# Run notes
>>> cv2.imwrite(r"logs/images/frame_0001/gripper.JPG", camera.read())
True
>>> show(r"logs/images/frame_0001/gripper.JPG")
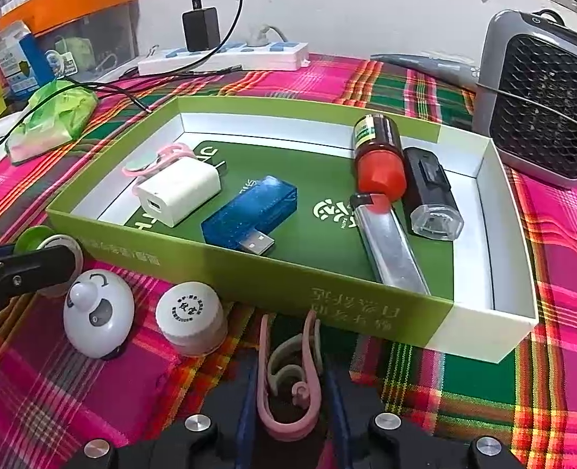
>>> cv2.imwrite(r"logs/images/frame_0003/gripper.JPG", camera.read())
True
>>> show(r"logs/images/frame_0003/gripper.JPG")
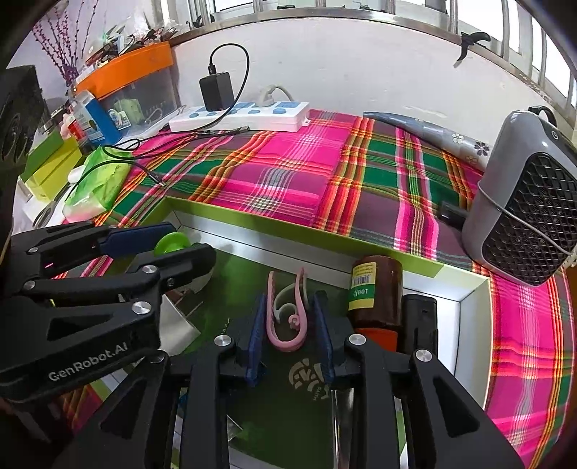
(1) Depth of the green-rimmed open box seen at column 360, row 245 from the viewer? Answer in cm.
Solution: 11.8 cm
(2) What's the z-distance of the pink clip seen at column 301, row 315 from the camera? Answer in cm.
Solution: 11.0 cm
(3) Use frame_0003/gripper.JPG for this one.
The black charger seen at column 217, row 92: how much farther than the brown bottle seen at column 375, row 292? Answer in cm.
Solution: 18.4 cm
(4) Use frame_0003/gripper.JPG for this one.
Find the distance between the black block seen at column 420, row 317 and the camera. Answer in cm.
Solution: 9.8 cm
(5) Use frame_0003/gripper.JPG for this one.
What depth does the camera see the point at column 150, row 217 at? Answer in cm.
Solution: 14.6 cm
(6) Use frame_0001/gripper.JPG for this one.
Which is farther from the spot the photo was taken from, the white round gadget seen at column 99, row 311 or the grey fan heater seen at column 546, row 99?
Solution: the grey fan heater
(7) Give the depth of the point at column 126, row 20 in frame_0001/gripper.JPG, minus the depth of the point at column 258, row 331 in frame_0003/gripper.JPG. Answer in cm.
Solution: 44.7 cm
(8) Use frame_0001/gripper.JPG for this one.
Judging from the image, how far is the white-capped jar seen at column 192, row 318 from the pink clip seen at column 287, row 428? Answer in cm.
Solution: 5.4 cm
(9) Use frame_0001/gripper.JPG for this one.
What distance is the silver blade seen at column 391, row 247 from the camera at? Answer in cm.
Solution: 15.4 cm
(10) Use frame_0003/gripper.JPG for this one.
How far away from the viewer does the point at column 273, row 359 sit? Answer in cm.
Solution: 11.3 cm
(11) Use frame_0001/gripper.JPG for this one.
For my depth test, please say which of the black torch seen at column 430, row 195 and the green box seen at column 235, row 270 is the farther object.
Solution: the black torch
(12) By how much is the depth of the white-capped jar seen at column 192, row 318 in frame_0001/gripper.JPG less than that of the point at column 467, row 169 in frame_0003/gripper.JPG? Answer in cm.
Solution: 10.2 cm
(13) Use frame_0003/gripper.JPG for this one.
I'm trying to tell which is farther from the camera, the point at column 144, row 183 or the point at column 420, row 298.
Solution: the point at column 144, row 183
